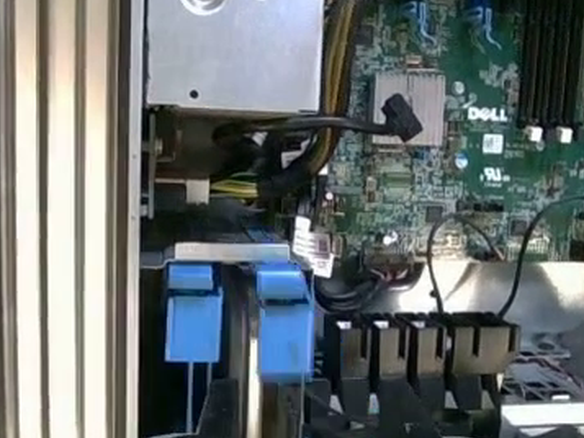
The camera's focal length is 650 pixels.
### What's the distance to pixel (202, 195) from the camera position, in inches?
Somewhere near 11.6 inches.

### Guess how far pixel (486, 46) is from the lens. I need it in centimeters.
40.1 centimeters, roughly.

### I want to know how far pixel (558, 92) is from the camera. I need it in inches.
Its depth is about 16.2 inches.

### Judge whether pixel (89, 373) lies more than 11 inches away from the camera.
yep

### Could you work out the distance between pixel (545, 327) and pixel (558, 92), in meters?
~0.159 meters

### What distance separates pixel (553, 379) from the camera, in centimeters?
About 38.3 centimeters.

